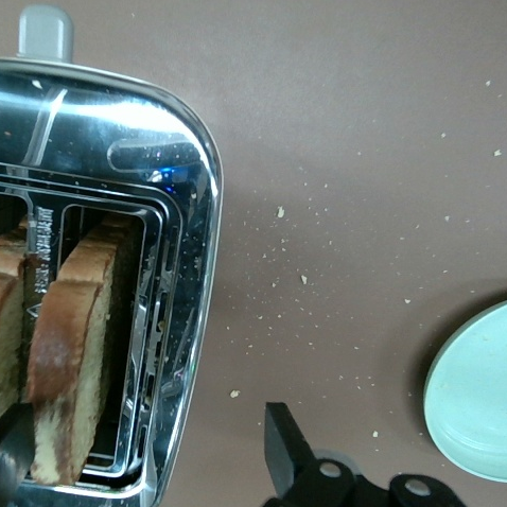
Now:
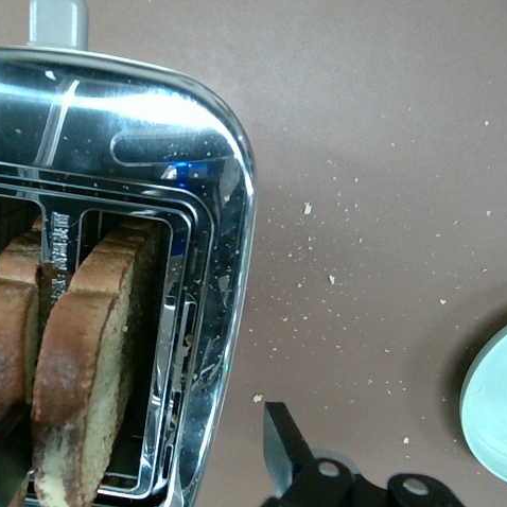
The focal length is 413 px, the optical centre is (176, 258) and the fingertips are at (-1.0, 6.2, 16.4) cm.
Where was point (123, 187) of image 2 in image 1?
[102, 185]
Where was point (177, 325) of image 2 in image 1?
[150, 312]
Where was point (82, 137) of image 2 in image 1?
[64, 139]
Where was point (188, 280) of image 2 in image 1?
[160, 270]
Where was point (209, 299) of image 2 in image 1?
[179, 287]
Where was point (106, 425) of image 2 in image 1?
[91, 406]
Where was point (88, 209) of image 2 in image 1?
[70, 204]
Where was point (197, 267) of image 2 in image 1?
[169, 259]
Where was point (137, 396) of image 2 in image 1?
[115, 386]
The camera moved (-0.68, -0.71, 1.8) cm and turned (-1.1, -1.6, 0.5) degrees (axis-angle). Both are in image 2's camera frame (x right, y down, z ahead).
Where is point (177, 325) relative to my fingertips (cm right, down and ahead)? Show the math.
In image 1: (150, 312)
Lens distortion: small
With the camera's turn undone = (150, 312) rotated by (1.1, 1.6, -0.5) degrees = (162, 304)
Disparity in y = 304 - 325 = -21 px
Pixels from centre = 304 - 258 = 46 px
Depth = (focal length * move down - pixels from centre * move ahead) / disparity = (413 * (-0.71) - 46 * 1.8) / (-21) = (-293.23 - 82.8) / (-21) = -376.03 / (-21) = 17.9 cm
Right of the camera = (x - centre x) * depth / focal length = (177 - 176) * 17.9 / 413 = 0.0 cm
Down from the camera = (y - centre y) * depth / focal length = (325 - 258) * 17.9 / 413 = 2.9 cm
Offset = (right, down, depth) - fingertips = (0.0, 2.9, 17.9) - (-1.0, 6.2, 16.4) = (1.0, -3.3, 1.5) cm
Would the fingertips close on that exact spot? no
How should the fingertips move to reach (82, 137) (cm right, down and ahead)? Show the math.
In image 1: (64, 139)
Lens distortion: small
With the camera's turn undone = (64, 139) rotated by (1.1, 1.6, -0.5) degrees = (75, 132)
Disparity in x = 75 - 82 = -7 px, too small to triangulate
Estimated depth ~ 15.1 cm
Right of the camera = (x - centre x) * depth / focal length = (82 - 176) * 15.1 / 413 = -3.4 cm
Down from the camera = (y - centre y) * depth / focal length = (137 - 258) * 15.1 / 413 = -4.4 cm
Offset = (right, down, depth) - fingertips = (-3.4, -4.4, 15.1) - (-1.0, 6.2, 16.4) = (-2.4, -10.6, -1.3) cm
Would the fingertips close on that exact spot? no
